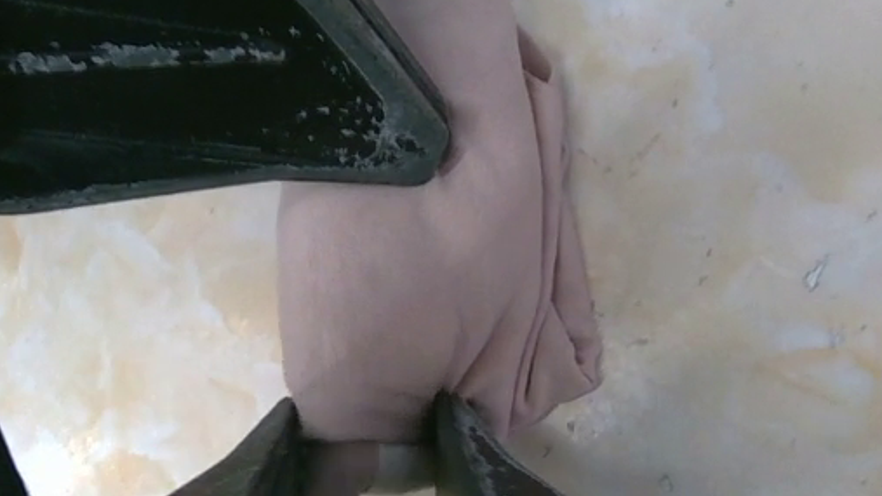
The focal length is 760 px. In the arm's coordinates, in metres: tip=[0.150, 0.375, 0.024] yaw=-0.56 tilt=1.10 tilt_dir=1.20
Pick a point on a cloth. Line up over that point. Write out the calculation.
Cloth: at (437, 300)
Spot straight below the gripper: (373, 413)
Error right in the image ≈ 0.019 m
Error up in the image ≈ 0.017 m
Image right, in the arm's axes = (cos(yaw), sin(yaw)) = (cos(-0.56), sin(-0.56)) = (0.847, -0.531)
Image up, in the arm's axes = (-sin(yaw), cos(yaw)) = (0.531, 0.847)
Move = error right * image right + error up * image up = 0.019 * (0.847, -0.531) + 0.017 * (0.531, 0.847) = (0.025, 0.004) m
New position = tip + move = (0.150, 0.375) + (0.025, 0.004) = (0.175, 0.379) m
Length of the move = sqrt(0.025^2 + 0.004^2) = 0.025 m
Lined up before moving (within 0.02 m)? 0.025 >= 0.02, so no
